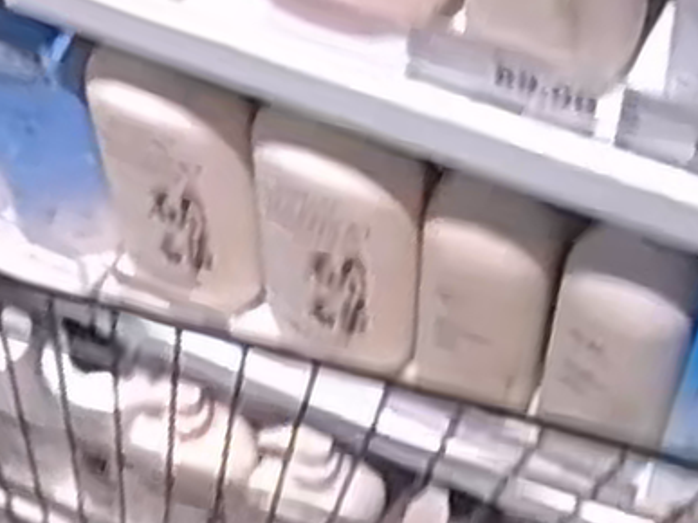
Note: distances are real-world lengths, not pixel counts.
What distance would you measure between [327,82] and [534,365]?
0.22 metres

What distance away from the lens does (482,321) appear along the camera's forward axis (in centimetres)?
77.2

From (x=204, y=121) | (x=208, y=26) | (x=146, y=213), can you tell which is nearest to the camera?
(x=208, y=26)

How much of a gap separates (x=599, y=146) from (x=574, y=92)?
0.03 metres

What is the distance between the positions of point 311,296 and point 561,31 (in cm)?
28.8

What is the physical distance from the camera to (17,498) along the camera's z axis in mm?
796

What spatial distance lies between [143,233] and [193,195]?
3.29 inches

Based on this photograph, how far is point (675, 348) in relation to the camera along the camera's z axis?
28.21 inches

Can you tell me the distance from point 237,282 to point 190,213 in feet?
0.20

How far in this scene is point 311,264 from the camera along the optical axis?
0.80 m

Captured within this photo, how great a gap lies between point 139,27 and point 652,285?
0.932 feet

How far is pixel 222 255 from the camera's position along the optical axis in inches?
32.93

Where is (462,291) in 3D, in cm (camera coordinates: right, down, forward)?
(6.2, 1.7, 76.5)

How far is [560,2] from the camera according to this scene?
1.865 ft

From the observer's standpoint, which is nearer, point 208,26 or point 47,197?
point 208,26

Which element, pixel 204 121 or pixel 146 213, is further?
pixel 146 213

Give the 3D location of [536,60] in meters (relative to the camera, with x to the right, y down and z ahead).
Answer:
(0.080, -0.085, 0.598)

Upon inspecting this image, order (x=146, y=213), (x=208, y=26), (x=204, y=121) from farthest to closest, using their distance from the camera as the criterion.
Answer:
(x=146, y=213), (x=204, y=121), (x=208, y=26)

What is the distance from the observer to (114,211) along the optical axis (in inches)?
34.58

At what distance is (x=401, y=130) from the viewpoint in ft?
2.12

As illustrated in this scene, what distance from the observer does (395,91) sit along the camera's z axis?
647mm

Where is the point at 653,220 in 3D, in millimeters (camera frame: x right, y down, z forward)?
(135, -18, 620)
